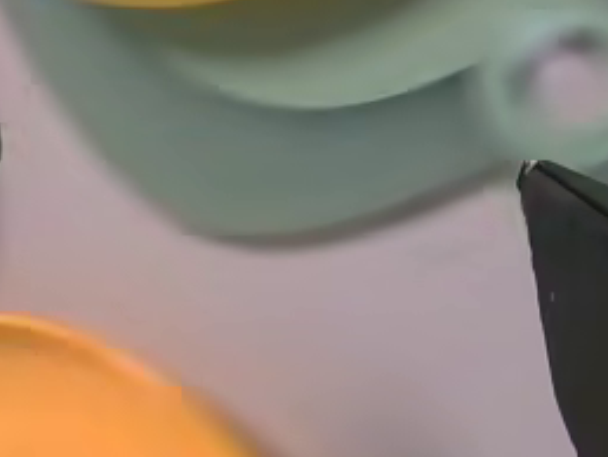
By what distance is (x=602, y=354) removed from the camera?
0.11 meters

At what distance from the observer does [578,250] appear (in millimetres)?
112

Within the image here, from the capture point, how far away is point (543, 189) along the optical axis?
0.12m

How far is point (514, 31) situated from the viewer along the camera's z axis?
18.7 centimetres

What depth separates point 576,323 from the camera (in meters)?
0.11

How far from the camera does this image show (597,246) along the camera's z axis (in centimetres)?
10.8
